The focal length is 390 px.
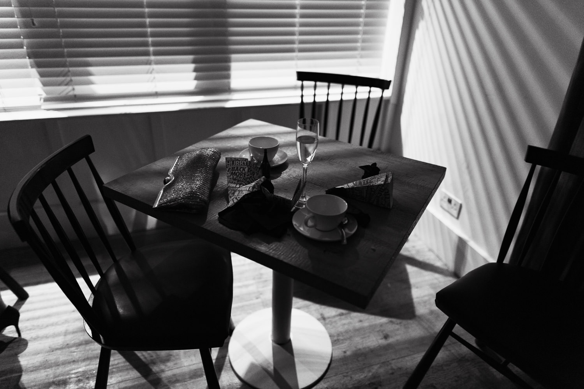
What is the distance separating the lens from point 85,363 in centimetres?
153

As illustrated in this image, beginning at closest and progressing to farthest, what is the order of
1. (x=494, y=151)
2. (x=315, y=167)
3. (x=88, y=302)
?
1. (x=88, y=302)
2. (x=315, y=167)
3. (x=494, y=151)

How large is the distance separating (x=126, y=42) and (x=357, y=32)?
4.35ft

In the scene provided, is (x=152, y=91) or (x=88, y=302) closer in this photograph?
(x=88, y=302)

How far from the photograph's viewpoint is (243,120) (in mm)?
2270

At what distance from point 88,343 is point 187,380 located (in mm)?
485

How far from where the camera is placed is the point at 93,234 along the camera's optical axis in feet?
7.47

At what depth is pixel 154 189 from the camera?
120 cm

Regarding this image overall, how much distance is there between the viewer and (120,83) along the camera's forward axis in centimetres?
211

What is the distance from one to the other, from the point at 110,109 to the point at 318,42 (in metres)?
1.25

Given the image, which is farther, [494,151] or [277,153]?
[494,151]

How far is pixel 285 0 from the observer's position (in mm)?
2154

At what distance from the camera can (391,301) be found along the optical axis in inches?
74.2

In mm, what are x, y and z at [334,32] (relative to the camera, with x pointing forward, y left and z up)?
(2322, -254, 974)

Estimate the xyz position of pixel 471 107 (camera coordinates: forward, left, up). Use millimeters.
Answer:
(1838, -852, 412)

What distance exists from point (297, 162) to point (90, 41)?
135 centimetres

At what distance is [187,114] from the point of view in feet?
7.06

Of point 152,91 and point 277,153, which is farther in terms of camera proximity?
point 152,91

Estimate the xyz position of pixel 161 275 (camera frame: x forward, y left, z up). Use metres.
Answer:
(1.29, 0.43, -0.27)

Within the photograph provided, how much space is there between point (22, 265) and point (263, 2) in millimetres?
1916

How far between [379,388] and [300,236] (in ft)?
2.75

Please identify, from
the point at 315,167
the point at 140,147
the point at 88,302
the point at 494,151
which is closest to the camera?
the point at 88,302

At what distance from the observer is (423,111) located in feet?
7.28
